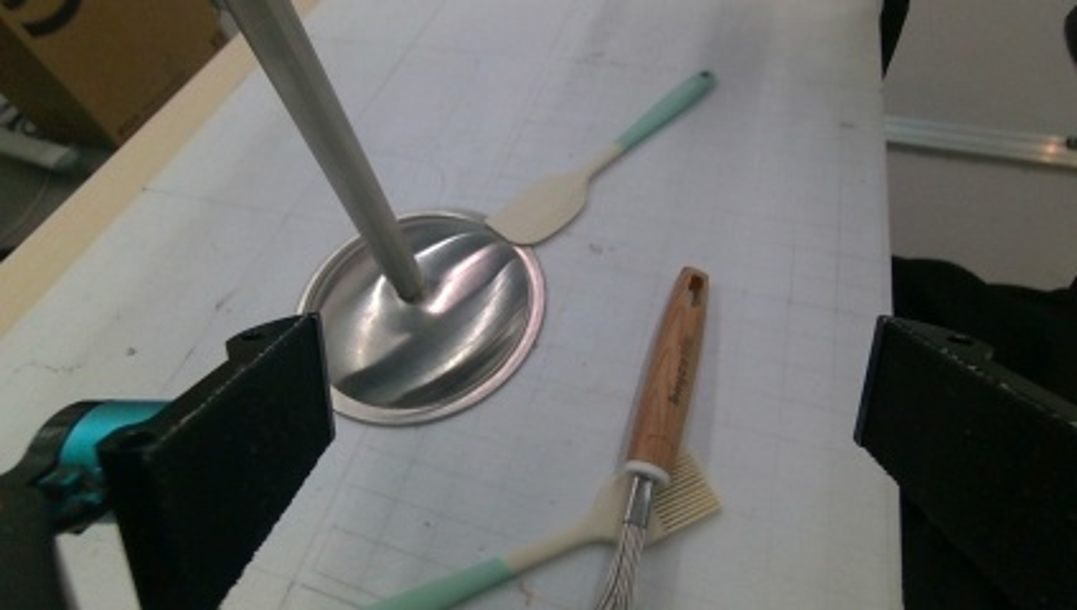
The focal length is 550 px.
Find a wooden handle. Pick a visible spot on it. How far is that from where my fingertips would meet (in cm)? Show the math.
Where the fingertips would meet: pixel (589, 335), depth ~ 11.2 cm
Wooden handle: pixel (674, 349), depth ~ 26.5 cm
Forward = object depth - fingertip depth = 26.5 - 11.2 = 15.3 cm
Right of the fingertips ~ 5.6 cm
Down from the fingertips ~ 1.6 cm
Straight-line distance = sqrt(forward**2 + right**2 + down**2) = sqrt(15.3**2 + 5.6**2 + 1.6**2) = 16.4 cm
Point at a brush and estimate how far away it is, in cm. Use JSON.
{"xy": [687, 501], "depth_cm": 24.0}
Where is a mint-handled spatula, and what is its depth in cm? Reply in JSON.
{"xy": [547, 204], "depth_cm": 35.1}
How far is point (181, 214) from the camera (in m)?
0.386
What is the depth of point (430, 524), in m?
0.250
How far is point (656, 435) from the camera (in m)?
0.239
